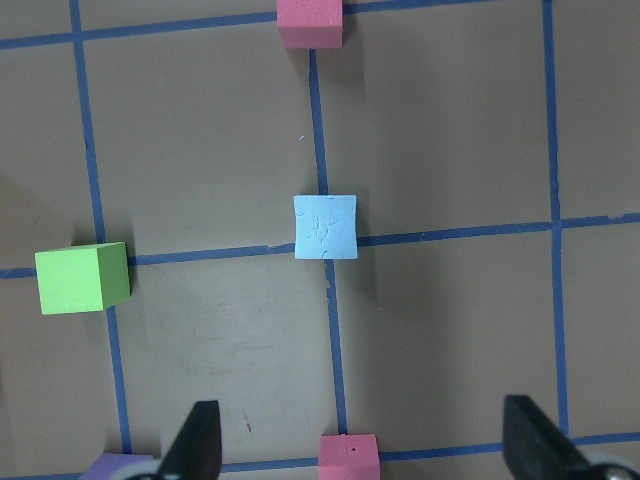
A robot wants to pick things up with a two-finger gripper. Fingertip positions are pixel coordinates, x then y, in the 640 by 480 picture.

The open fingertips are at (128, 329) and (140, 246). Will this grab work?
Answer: No

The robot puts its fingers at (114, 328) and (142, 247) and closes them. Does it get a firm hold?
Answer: No

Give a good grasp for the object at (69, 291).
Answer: [[75, 234], [87, 318]]

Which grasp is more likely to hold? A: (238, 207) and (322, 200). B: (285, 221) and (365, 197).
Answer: B

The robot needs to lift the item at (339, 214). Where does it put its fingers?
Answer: [[288, 226], [365, 225]]

